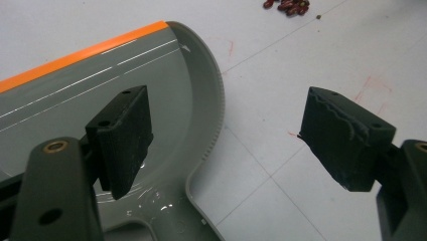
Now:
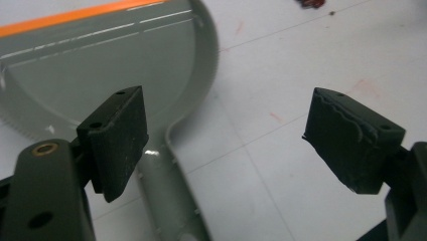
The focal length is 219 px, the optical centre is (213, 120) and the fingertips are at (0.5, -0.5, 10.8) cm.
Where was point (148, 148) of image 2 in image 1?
[166, 202]
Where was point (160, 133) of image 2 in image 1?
[178, 185]
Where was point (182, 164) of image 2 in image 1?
[208, 216]
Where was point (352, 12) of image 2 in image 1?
[338, 12]
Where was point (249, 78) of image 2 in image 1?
[256, 99]
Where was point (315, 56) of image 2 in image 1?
[316, 62]
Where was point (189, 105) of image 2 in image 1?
[203, 147]
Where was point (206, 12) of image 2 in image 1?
[195, 36]
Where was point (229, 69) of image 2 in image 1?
[232, 94]
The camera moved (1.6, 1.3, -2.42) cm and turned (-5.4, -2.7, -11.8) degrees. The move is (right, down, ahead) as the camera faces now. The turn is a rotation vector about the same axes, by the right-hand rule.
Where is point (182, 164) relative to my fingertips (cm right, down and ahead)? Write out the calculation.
Match in image 1: (208, 216)
Lens distortion: small
Corrected for the turn = (208, 216) rotated by (5.4, 2.7, 11.8) degrees = (202, 190)
Shift in y = 190 - 164 = 26 px
Pixels from centre = 190 - 120 = 70 px
Depth = (focal length · move down - pixels from centre · move ahead) / shift = (219 · 1.3 - 70 · (-2.42)) / 26 = (284.7 - (-169.4)) / 26 = 454.1 / 26 = 17.5 cm
Right of the camera = (x - centre x) · depth / focal length = (182 - 213) · 17.5 / 219 = -2.5 cm
Down from the camera = (y - centre y) · depth / focal length = (164 - 120) · 17.5 / 219 = 3.5 cm
Offset = (right, down, depth) - fingertips = (-2.5, 3.5, 17.5) - (0.5, -0.5, 10.8) = (-3.0, 4.0, 6.7) cm
Between the fingers? no
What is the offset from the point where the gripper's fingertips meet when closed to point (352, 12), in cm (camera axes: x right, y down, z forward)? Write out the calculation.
Match in image 1: (338, 12)
Lens distortion: small
Corrected for the turn = (338, 12) rotated by (5.4, 2.7, 11.8) degrees = (382, 13)
Shift in x = 382 - 352 = 30 px
Pixels from centre = 382 - 213 = 169 px
Depth = (focal length · move right - pixels from centre · move ahead) / shift = (219 · 1.6 - 169 · (-2.42)) / 30 = (350.4 - (-408.98)) / 30 = 759.38 / 30 = 25.3 cm
Right of the camera ≈ 16.3 cm
Down from the camera ≈ -12.7 cm
Offset = (right, down, depth) - fingertips = (16.3, -12.7, 25.3) - (0.5, -0.5, 10.8) = (15.8, -12.2, 14.5) cm
Between the fingers? no
